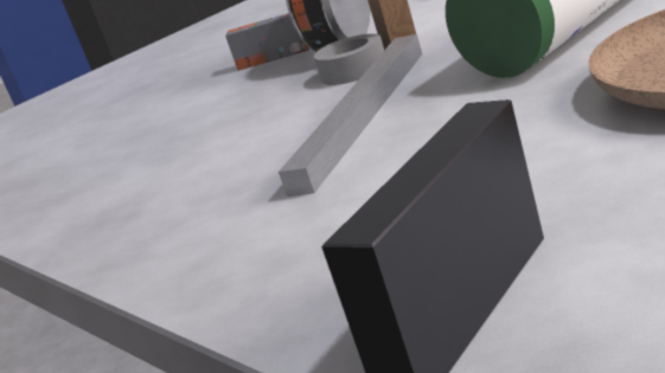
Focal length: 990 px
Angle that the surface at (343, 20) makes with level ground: 89°
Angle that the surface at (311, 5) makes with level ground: 83°
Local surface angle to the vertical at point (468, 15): 0°
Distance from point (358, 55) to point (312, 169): 18.2cm
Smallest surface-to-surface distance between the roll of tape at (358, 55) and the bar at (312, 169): 0.8cm
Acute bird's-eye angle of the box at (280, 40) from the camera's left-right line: 1°
